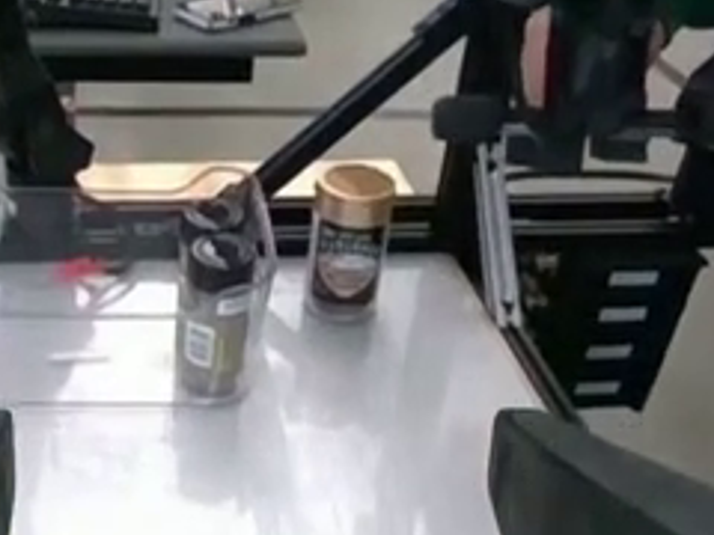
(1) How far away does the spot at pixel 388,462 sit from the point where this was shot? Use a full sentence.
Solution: From the viewpoint of this photo, the spot at pixel 388,462 is 25.6 in away.
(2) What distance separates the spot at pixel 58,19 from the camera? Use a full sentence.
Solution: Seen from the camera, the spot at pixel 58,19 lies at a depth of 42.3 in.
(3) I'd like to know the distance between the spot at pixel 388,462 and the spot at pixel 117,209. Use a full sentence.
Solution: The actual distance between the spot at pixel 388,462 and the spot at pixel 117,209 is close to 12.4 in.
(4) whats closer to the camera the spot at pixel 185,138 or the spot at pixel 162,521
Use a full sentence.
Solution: Depth-wise, of the spot at pixel 185,138 and the spot at pixel 162,521, the nearer is the spot at pixel 162,521.
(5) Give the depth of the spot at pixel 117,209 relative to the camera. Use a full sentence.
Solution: The scene depth at the spot at pixel 117,209 is 31.2 in.
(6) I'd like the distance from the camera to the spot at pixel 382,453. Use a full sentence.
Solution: The distance between the lens and the spot at pixel 382,453 is 25.8 in.
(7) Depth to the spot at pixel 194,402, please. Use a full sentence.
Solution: The scene depth at the spot at pixel 194,402 is 26.3 in.
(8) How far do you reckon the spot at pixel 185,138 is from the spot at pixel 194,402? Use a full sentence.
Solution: A straight line from the spot at pixel 185,138 to the spot at pixel 194,402 would be 86.1 in long.
